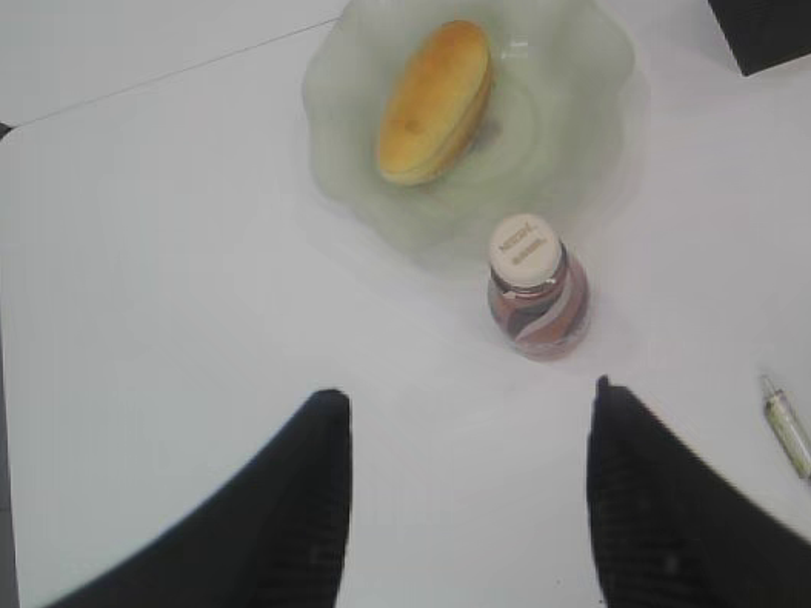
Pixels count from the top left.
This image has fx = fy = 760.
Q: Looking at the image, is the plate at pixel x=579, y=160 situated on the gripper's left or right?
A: right
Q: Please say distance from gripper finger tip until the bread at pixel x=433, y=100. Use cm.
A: 38.1 cm
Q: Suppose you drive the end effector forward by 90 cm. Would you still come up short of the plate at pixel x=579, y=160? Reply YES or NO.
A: NO
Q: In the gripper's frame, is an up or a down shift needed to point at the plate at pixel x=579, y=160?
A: down
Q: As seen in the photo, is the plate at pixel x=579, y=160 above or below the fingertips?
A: above
